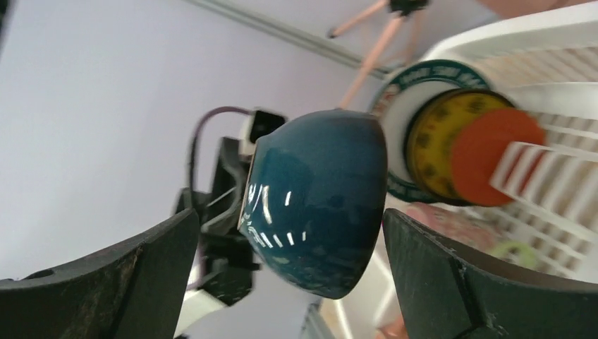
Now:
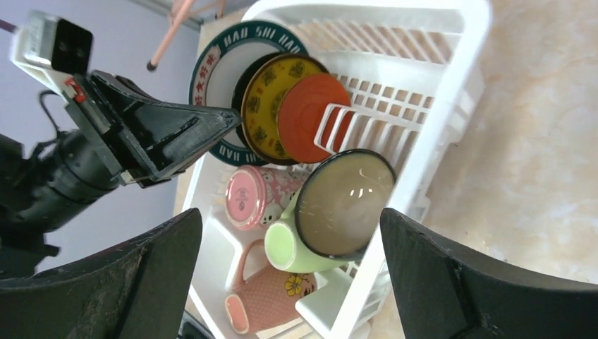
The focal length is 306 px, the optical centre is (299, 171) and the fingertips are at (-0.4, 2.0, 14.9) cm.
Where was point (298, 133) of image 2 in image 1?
[471, 172]
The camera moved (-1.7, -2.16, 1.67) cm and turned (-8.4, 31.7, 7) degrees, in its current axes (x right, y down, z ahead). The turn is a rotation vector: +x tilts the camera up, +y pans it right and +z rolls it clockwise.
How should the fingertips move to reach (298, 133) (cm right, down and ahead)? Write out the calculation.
Match in image 1: (471, 172)
Lens distortion: small, but the point shifts too little to triangulate reliably
Depth by eye ≈ 40.8 cm
Right of the camera = (x - centre x) × depth / focal length = (298 - 299) × 40.8 / 306 = -0.1 cm
Down from the camera = (y - centre y) × depth / focal length = (133 - 171) × 40.8 / 306 = -5.1 cm
Offset = (right, down, depth) - fingertips = (-0.1, -5.1, 40.8) - (-0.4, 2.0, 14.9) = (0.3, -7.1, 25.9) cm
Between the fingers? no
